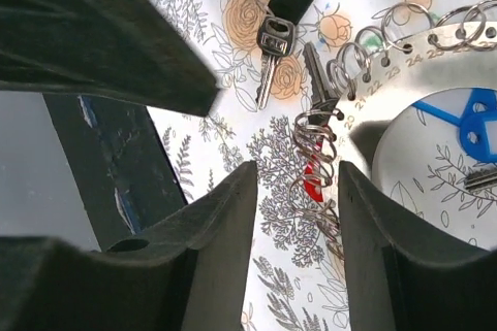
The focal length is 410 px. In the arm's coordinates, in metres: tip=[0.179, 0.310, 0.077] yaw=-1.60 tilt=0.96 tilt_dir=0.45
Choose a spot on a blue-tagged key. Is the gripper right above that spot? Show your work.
Blue-tagged key: at (452, 105)
Going straight down, the gripper lands at: (366, 151)
Error right in the image ≈ 0.040 m
Error up in the image ≈ 0.023 m
Image right, in the arm's axes = (cos(yaw), sin(yaw)) = (cos(-1.60), sin(-1.60)) = (-0.029, -1.000)
Image up, in the arm's axes = (-sin(yaw), cos(yaw)) = (1.000, -0.029)
Move = error right × image right + error up × image up = 0.040 × (-0.029, -1.000) + 0.023 × (1.000, -0.029) = (0.022, -0.041) m
New position = tip + move = (0.179, 0.310) + (0.022, -0.041) = (0.201, 0.269) m
Distance to move = √(0.022² + (-0.041)²) = 0.047 m
Lined up (within 0.02 m)? 0.047 ≥ 0.02, so no
